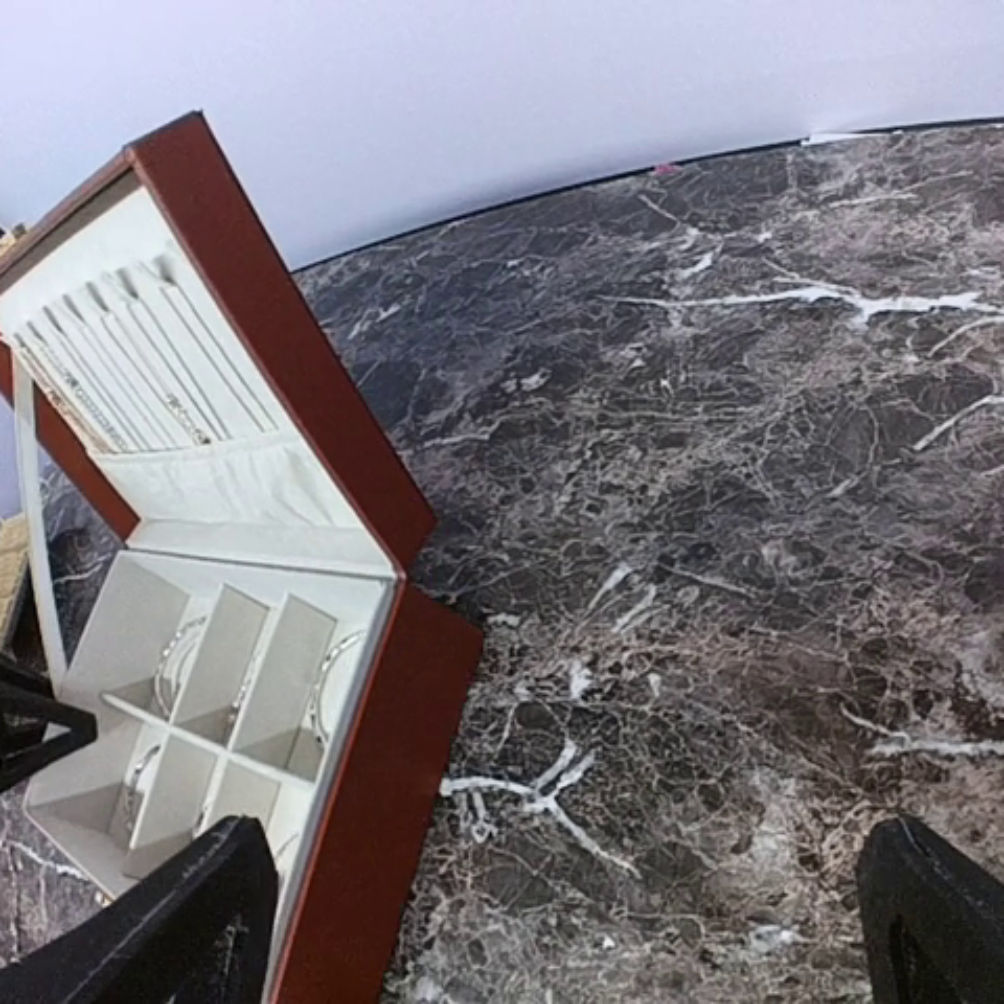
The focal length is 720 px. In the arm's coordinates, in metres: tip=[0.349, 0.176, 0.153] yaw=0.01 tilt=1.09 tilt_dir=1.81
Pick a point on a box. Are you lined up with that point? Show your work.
Box: at (264, 670)
Going straight down, the gripper lands at: (750, 893)
Offset right in the picture ≈ -0.186 m
Offset up in the picture ≈ 0.092 m
Picture right, in the arm's axes = (cos(yaw), sin(yaw)) = (cos(0.01), sin(0.01)) = (1.000, 0.010)
Picture up, in the arm's axes = (-sin(yaw), cos(yaw)) = (-0.010, 1.000)
Move = offset right * picture right + offset up * picture up = -0.186 * (1.000, 0.010) + 0.092 * (-0.010, 1.000) = (-0.187, 0.090) m
New position = tip + move = (0.349, 0.176) + (-0.187, 0.090) = (0.162, 0.266) m
Length of the move = sqrt((-0.187)^2 + 0.090^2) = 0.208 m
Lined up (within 0.02 m)? 0.208 >= 0.02, so no
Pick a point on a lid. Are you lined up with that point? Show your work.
Lid: at (203, 417)
Going straight down, the gripper lands at: (750, 893)
Offset right in the picture ≈ -0.175 m
Offset up in the picture ≈ 0.173 m
Picture right, in the arm's axes = (cos(yaw), sin(yaw)) = (cos(0.01), sin(0.01)) = (1.000, 0.010)
Picture up, in the arm's axes = (-sin(yaw), cos(yaw)) = (-0.010, 1.000)
Move = offset right * picture right + offset up * picture up = -0.175 * (1.000, 0.010) + 0.173 * (-0.010, 1.000) = (-0.177, 0.171) m
New position = tip + move = (0.349, 0.176) + (-0.177, 0.171) = (0.172, 0.347) m
Length of the move = sqrt((-0.177)^2 + 0.171^2) = 0.246 m
Lined up (within 0.02 m)? 0.246 >= 0.02, so no
